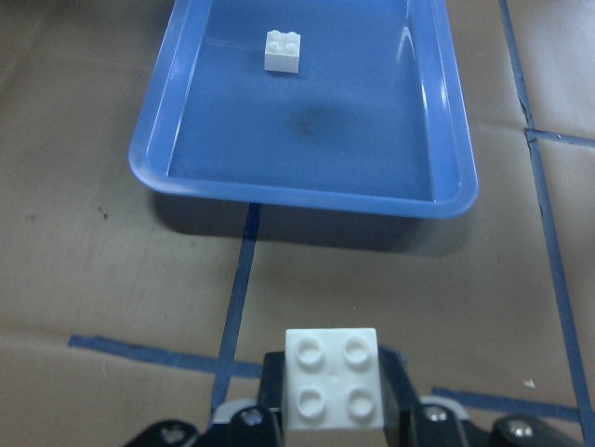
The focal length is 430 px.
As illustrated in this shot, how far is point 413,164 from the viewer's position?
37.5 centimetres

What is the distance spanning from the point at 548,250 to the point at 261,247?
227 millimetres

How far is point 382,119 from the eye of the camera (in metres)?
0.398

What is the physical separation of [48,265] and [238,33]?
28.6 centimetres

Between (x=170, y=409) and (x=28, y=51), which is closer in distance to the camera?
(x=170, y=409)

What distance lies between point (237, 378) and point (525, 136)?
13.23 inches

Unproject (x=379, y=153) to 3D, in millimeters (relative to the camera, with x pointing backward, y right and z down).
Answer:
(-378, 70, -62)

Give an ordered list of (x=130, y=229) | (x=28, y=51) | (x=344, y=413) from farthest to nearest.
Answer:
(x=28, y=51)
(x=130, y=229)
(x=344, y=413)

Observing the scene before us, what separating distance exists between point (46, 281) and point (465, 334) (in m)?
0.293

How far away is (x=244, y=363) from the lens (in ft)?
0.922

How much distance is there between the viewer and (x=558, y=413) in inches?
11.04

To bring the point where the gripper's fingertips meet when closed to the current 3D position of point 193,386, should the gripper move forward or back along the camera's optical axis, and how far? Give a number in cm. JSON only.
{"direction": "forward", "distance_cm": 11.1}

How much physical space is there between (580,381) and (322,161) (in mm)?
247

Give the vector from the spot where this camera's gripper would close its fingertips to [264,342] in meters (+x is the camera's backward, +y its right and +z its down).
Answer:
(-0.129, -0.035, 0.022)

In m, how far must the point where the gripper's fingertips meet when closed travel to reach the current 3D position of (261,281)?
0.155

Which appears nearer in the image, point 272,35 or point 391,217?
point 391,217

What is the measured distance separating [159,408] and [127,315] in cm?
6.5

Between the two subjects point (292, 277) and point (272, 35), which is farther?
point (272, 35)

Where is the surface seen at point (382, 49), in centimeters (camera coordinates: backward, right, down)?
(-44.6, 8.6, -17.9)

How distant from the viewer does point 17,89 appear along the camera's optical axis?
1.252 ft

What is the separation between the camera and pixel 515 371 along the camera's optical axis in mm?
293

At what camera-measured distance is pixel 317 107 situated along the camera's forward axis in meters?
0.399

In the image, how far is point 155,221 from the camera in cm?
32.7

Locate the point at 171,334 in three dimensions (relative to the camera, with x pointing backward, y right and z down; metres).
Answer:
(-0.287, -0.085, 0.074)

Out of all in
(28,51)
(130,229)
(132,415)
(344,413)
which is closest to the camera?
(344,413)

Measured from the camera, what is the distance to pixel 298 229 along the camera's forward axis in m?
0.333

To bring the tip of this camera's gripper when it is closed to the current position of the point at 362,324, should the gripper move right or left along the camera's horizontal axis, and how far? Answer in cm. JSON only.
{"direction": "right", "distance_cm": 3.2}
